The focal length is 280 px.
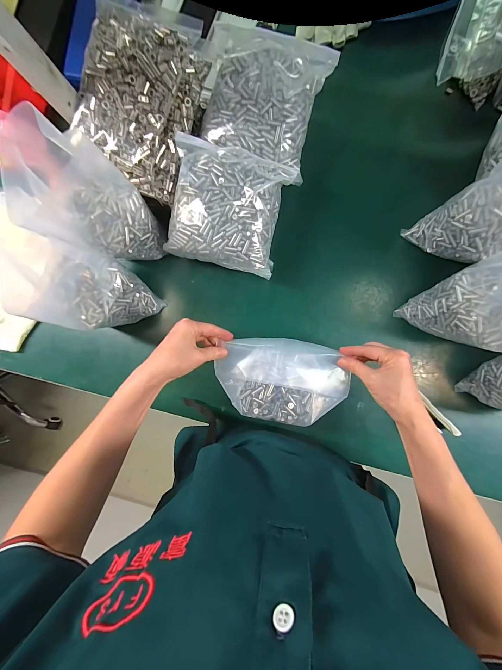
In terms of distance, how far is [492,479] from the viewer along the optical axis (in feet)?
1.467

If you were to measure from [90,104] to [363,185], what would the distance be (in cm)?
45.4

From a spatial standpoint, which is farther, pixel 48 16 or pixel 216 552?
pixel 48 16

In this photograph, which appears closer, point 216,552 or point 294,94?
point 216,552

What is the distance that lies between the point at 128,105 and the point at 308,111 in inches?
10.17

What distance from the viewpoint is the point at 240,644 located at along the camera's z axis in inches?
5.00

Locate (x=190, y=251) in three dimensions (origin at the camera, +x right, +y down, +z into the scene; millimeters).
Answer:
(-96, -134, 443)

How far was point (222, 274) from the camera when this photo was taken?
1.651ft

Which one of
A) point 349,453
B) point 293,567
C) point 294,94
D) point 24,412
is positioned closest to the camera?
point 293,567

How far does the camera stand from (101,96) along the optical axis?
38.1 cm

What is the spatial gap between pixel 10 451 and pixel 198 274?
1.534 metres

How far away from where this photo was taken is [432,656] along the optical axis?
141 millimetres

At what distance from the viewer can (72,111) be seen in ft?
1.305

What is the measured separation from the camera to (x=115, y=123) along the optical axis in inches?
15.06

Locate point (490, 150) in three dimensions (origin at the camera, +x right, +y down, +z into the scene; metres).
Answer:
(0.354, -0.273, 0.407)

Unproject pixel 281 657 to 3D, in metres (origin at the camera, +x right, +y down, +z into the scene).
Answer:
(0.013, 0.143, 0.122)

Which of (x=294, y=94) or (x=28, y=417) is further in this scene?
(x=28, y=417)

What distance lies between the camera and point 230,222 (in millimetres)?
408

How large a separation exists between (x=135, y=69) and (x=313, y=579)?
57.5 centimetres

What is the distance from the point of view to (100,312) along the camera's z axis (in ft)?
1.399

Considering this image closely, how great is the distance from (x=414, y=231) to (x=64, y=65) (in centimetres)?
68.2

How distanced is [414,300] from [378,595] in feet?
1.358

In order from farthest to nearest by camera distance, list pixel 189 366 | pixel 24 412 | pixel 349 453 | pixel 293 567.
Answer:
pixel 24 412, pixel 349 453, pixel 189 366, pixel 293 567
